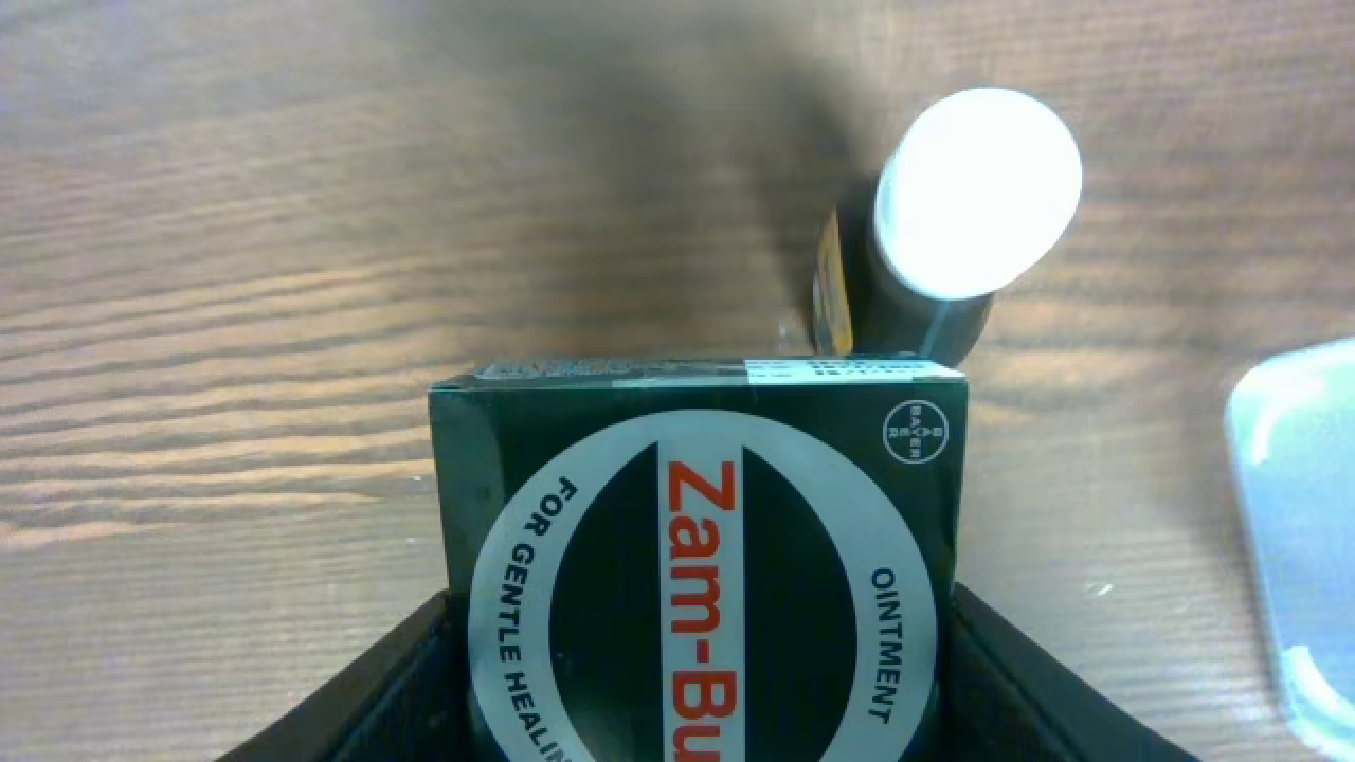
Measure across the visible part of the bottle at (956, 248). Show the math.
Real span ≈ 2.8 cm
Edge pixels: (872, 181), (1003, 286)
Span in the image = √((1003 − 872)² + (286 − 181)²) = 168 px
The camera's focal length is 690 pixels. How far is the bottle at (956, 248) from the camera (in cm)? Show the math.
Distance from the camera = focal length × real span / span in the image = 690 × 2.8 / 168 = 11.5 cm
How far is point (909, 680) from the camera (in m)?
0.079
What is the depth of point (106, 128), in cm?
24.9
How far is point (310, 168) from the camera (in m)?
0.241
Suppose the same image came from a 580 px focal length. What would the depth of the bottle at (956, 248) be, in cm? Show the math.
Distance from the camera = focal length × real span / span in the image = 580 × 2.8 / 168 = 9.7 cm
